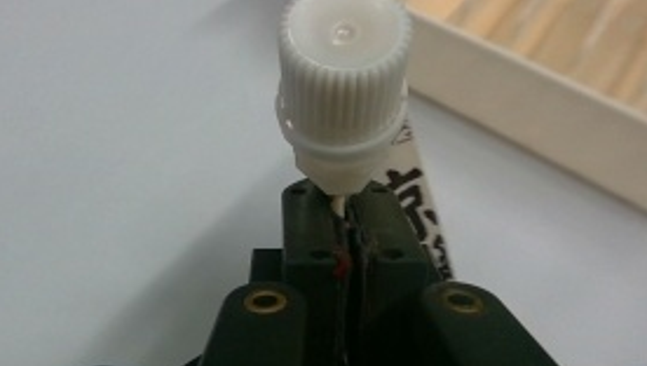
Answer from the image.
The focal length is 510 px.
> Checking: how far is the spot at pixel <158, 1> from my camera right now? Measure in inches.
11.7 in
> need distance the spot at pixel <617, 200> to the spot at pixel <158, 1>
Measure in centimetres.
26.3 cm
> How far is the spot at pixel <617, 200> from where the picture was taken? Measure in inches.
9.4 in
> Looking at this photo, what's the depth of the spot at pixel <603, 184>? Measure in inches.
9.1 in
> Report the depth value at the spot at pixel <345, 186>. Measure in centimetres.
9.8 cm
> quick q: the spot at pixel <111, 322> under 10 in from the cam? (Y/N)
Y
